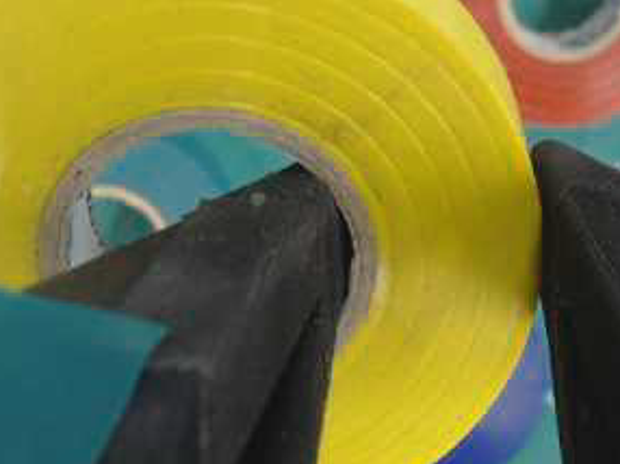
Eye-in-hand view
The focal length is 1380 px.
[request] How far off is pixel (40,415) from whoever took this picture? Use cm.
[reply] 8.2cm
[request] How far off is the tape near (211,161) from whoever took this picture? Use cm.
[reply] 38.4cm
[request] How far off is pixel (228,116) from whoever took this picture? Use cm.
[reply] 14.1cm
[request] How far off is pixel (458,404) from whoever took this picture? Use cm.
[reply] 15.7cm
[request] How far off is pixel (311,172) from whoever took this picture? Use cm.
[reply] 15.2cm
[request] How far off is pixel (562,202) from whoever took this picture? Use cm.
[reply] 13.7cm
